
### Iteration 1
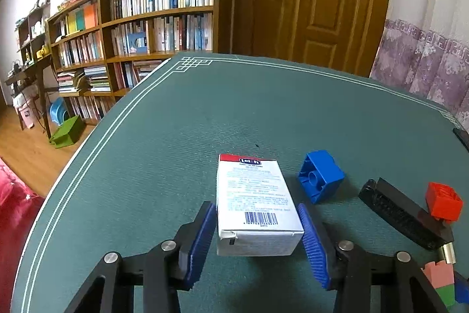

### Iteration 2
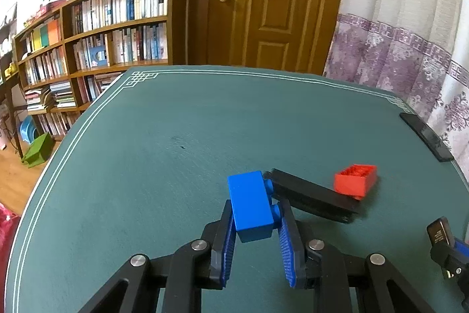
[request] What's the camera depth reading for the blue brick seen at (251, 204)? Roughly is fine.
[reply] 4 inches.
